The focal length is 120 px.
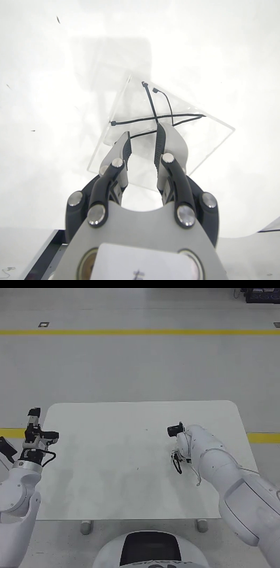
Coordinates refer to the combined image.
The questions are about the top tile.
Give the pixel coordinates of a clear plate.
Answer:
[199, 146]

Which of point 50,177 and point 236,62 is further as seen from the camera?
point 50,177

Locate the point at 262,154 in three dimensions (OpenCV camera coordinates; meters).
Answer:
(0.167, 0.018, 0.158)

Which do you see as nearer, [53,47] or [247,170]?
[53,47]

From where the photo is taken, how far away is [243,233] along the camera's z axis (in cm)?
29.5

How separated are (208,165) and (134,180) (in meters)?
0.111

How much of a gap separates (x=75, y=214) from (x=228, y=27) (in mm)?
165

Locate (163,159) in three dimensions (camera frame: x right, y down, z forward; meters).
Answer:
(0.016, 0.013, 0.084)

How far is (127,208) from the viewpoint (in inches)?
8.97

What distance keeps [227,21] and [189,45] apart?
0.030 metres

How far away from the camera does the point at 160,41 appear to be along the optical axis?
3.52 inches

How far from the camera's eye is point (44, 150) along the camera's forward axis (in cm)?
15.0

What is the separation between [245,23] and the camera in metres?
0.083

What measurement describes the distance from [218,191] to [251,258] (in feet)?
11.936

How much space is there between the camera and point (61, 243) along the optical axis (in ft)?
1.968

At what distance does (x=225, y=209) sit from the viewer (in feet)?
0.766

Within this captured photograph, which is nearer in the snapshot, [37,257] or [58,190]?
[58,190]

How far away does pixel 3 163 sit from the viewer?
0.529ft
